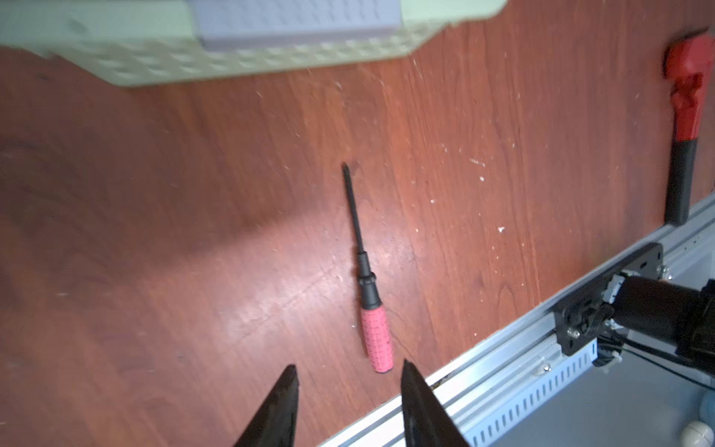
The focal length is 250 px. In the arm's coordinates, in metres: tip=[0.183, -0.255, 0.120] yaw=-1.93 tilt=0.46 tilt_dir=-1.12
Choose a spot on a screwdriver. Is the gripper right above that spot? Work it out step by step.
Screwdriver: pixel (373, 317)
Going straight down, the gripper lands at: (304, 279)
Error right in the picture ≈ 0.052 m
Error up in the picture ≈ -0.031 m
Picture right, in the arm's axes = (cos(yaw), sin(yaw)) = (cos(-1.93), sin(-1.93)) = (-0.352, -0.936)
Picture up, in the arm's axes = (-sin(yaw), cos(yaw)) = (0.936, -0.352)
Move = error right × picture right + error up × picture up = 0.052 × (-0.352, -0.936) + (-0.031) × (0.936, -0.352) = (-0.047, -0.038) m
Goal = tip + move = (0.183, -0.255) + (-0.047, -0.038) = (0.136, -0.293) m
Distance to move = √((-0.047)² + (-0.038)²) = 0.060 m
Lined up (within 0.02 m)? 0.060 ≥ 0.02, so no
